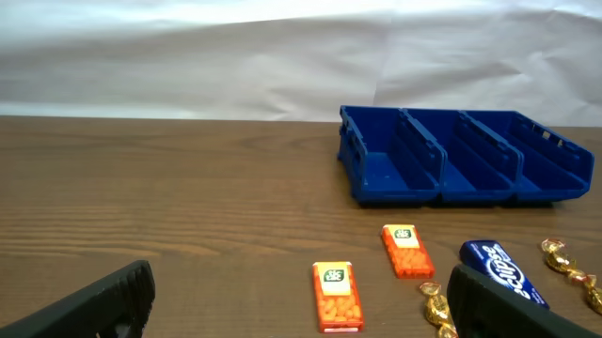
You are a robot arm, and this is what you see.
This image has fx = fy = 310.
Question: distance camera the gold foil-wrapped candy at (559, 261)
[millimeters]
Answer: Close to 314mm.

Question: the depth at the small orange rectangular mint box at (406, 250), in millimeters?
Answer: That's 319mm.

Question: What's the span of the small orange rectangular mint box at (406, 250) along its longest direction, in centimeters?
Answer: around 6.2cm

